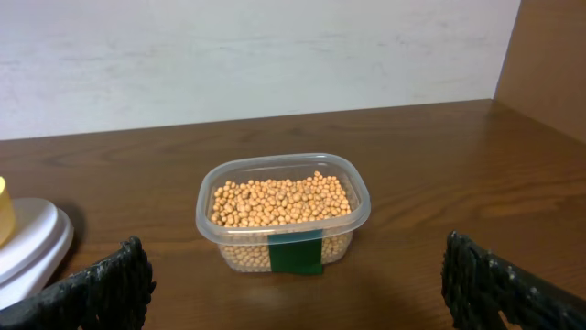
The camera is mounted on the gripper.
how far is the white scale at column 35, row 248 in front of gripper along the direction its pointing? Approx. 0.151 m.
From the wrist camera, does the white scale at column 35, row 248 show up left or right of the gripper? Left, judging by the image.
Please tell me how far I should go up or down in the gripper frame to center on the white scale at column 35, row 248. It's 0.122 m down.
